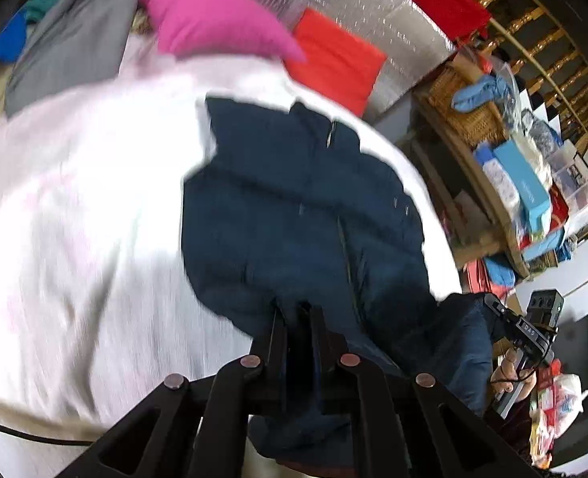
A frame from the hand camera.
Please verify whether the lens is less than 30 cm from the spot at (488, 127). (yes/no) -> no
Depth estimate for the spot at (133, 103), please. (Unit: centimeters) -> 29.3 cm
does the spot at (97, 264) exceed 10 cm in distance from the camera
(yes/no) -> yes
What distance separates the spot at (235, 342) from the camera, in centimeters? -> 22.3 cm
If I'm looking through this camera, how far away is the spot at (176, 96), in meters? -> 0.350 m
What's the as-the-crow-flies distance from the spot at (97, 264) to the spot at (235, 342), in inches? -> 6.2 in
